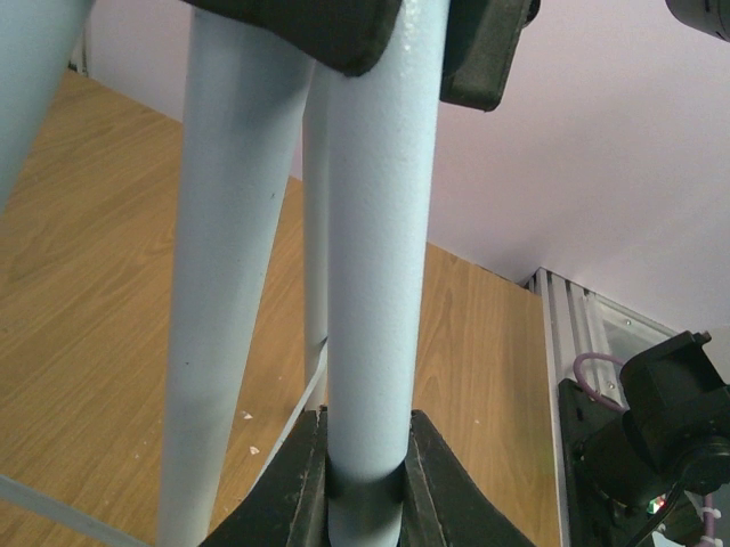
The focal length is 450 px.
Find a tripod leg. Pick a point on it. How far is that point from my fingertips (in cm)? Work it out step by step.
Where the fingertips would meet: at (366, 438), depth ≈ 9.5 cm
Tripod leg: at (381, 111), depth ≈ 5.0 cm
Ahead = object depth - fingertip depth = 5.0 - 9.5 = -4.5 cm
Right of the fingertips ≈ 0.1 cm
Down from the fingertips ≈ -5.3 cm
Distance = sqrt(ahead^2 + right^2 + down^2) = sqrt((-4.5)^2 + 0.1^2 + (-5.3)^2) = 7.0 cm
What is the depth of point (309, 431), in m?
0.076
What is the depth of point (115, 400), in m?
0.296
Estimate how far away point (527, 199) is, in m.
0.581
